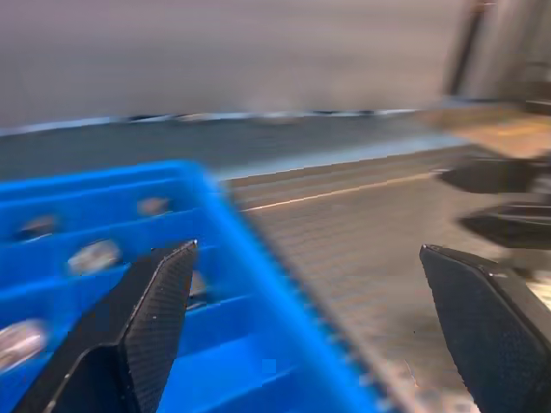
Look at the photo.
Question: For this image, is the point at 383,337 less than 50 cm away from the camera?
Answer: yes

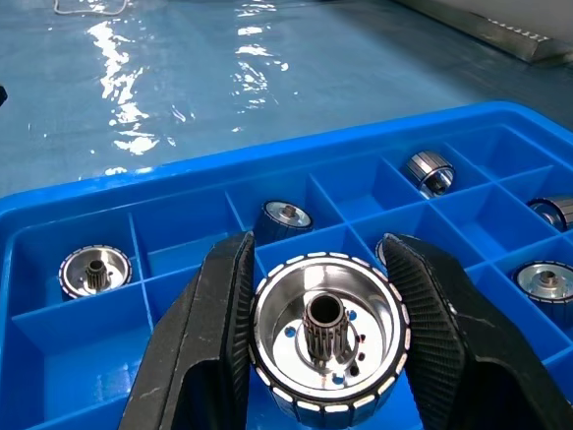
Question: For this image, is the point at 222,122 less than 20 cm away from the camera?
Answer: no

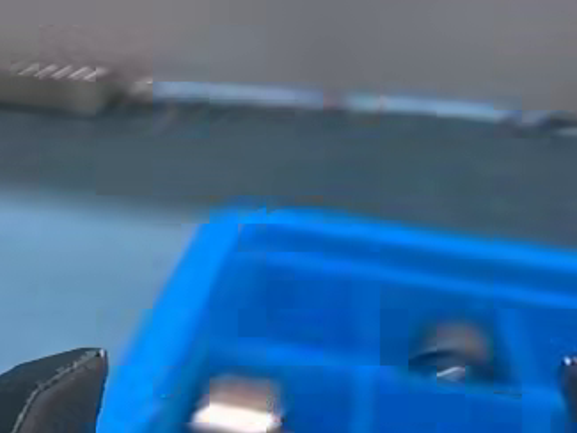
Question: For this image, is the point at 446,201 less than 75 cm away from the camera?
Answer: yes

